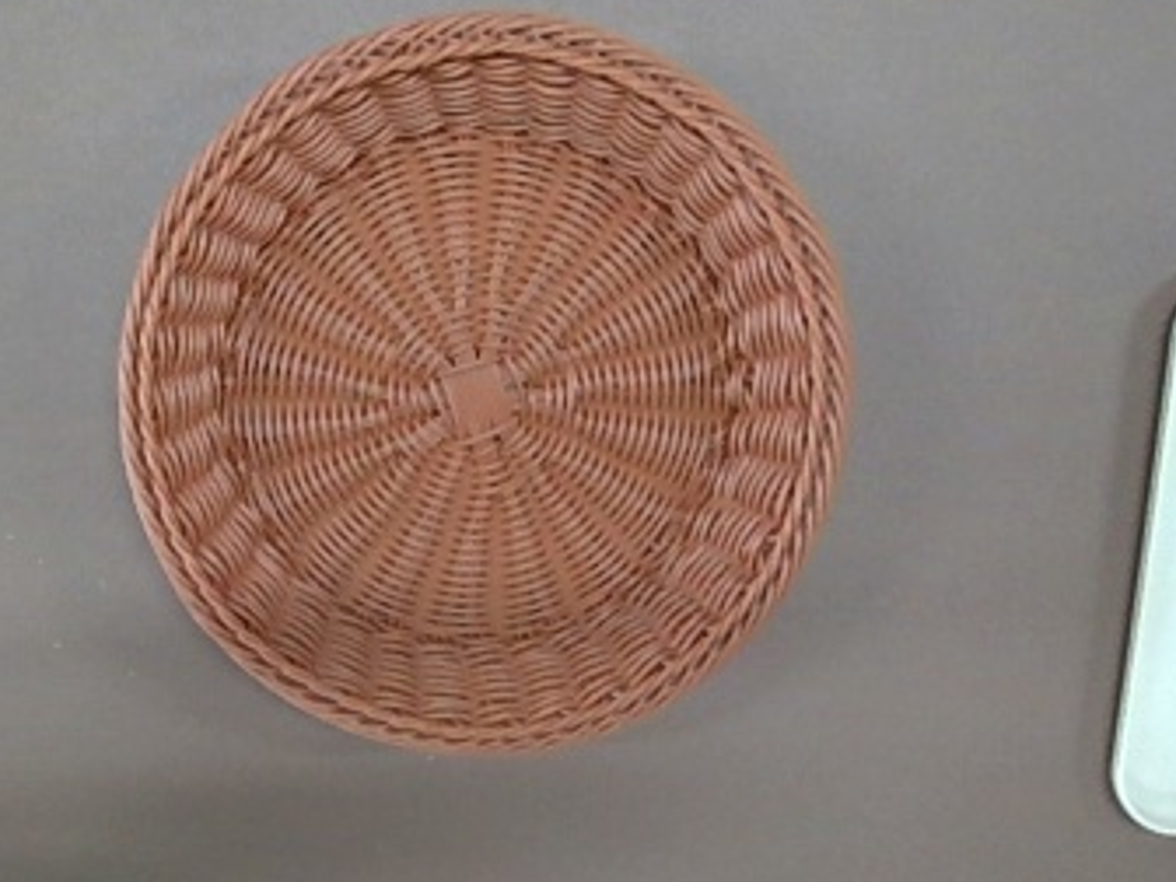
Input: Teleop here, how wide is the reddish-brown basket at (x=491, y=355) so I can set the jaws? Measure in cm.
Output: 28.9 centimetres
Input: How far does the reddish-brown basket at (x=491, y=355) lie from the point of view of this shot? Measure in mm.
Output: 579 millimetres
